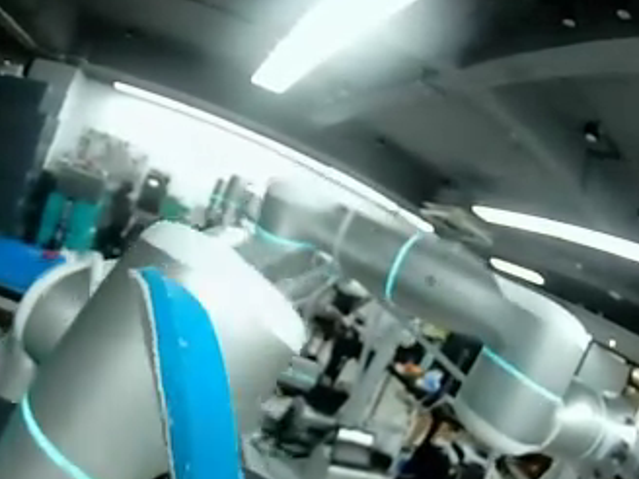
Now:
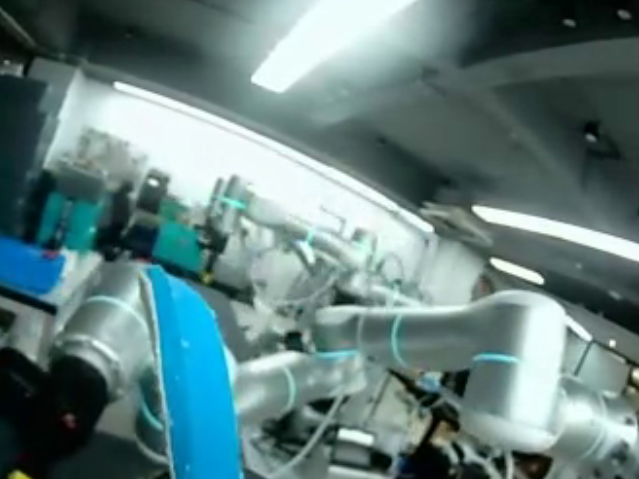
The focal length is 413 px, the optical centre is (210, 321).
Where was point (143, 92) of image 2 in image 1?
[142, 92]
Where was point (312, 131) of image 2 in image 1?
[312, 131]
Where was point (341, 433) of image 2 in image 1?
[341, 433]
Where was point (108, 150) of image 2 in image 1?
[108, 151]
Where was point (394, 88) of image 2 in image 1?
[394, 88]
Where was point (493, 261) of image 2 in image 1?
[493, 262]
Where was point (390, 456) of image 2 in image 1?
[390, 456]
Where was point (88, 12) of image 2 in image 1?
[88, 13]
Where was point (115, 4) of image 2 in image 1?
[115, 5]
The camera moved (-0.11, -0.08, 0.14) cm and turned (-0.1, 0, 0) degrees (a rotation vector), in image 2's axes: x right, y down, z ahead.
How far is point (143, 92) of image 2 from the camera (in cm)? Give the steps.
In image 1: (142, 92)
Lens distortion: too large to triangulate
Depth ≈ 422.9 cm
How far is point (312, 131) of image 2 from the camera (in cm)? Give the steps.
In image 1: (312, 131)
Lens distortion: too large to triangulate
Depth ≈ 441.2 cm
